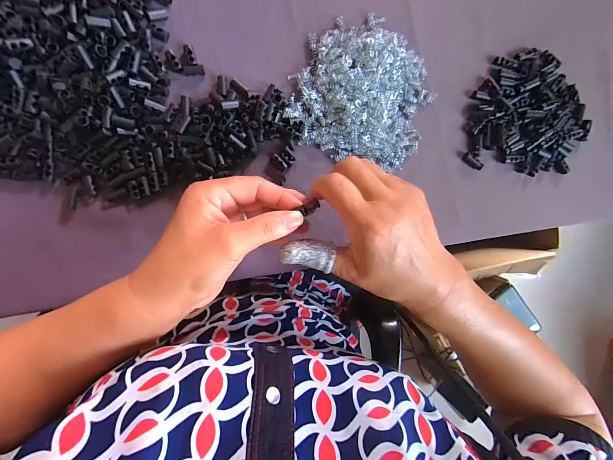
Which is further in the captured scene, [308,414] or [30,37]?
[30,37]

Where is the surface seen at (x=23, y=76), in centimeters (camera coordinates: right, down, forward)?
(-24.1, -13.1, 25.5)

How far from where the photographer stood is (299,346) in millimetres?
269

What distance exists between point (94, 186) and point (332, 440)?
291 millimetres

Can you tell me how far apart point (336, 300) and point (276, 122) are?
26.7cm

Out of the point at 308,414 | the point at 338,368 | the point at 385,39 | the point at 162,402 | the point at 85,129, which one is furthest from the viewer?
the point at 385,39

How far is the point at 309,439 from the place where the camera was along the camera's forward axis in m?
0.192

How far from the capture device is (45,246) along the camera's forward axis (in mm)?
281

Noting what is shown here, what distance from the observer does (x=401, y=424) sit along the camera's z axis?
0.683 ft

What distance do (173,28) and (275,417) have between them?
1.104 ft

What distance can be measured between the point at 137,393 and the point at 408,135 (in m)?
0.327

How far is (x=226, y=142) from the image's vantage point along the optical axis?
0.286 meters

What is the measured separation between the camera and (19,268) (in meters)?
0.278

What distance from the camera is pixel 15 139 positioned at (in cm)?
25.9

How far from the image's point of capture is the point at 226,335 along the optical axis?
282mm

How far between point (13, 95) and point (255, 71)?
0.678 ft

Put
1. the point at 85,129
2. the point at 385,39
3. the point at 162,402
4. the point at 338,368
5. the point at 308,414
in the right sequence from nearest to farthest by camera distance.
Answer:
1. the point at 162,402
2. the point at 308,414
3. the point at 338,368
4. the point at 85,129
5. the point at 385,39

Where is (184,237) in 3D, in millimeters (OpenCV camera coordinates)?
(-80, 5, 196)

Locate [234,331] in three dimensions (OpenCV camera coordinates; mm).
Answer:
(-69, 97, 286)

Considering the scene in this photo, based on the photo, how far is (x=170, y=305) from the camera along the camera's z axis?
19.6cm

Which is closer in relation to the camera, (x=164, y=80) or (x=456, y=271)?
(x=456, y=271)

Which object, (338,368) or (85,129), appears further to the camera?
(85,129)

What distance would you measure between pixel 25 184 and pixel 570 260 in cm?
152.4
